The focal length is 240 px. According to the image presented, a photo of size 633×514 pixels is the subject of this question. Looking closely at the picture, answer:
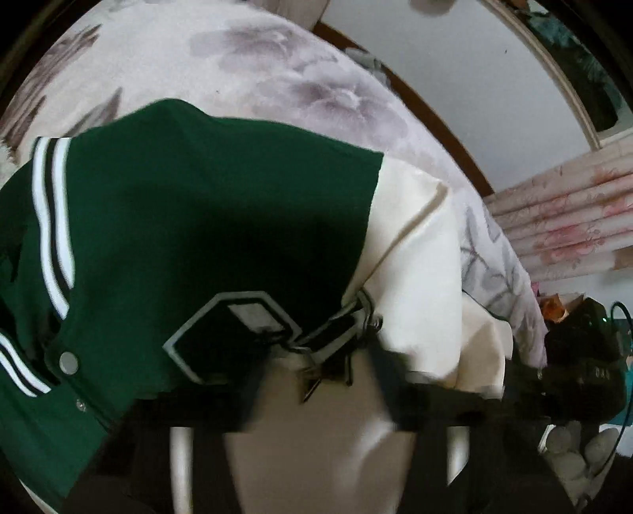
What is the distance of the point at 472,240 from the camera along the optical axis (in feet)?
0.591

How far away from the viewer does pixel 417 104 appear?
0.749m

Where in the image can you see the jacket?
[206,222]

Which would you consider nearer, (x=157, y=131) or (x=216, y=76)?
(x=157, y=131)

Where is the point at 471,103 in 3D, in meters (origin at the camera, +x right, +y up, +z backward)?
(0.557, 0.596, -0.583)

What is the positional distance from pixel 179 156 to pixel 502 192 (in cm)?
100.7

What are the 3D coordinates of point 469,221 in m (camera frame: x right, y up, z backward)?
(0.137, 0.042, -0.183)

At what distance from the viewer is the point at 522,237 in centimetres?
66.2

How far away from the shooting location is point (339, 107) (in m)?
0.158

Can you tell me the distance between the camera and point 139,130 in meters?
0.104

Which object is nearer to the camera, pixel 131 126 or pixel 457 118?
pixel 131 126

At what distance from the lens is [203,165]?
0.115 meters

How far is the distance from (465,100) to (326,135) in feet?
2.835

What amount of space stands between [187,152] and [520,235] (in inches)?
40.00

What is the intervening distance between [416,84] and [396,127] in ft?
2.778

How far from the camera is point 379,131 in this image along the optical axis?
0.544 ft

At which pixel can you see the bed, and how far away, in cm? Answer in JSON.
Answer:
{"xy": [245, 75], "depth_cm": 13.9}

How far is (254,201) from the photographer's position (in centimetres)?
12.0

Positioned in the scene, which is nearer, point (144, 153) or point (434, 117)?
point (144, 153)
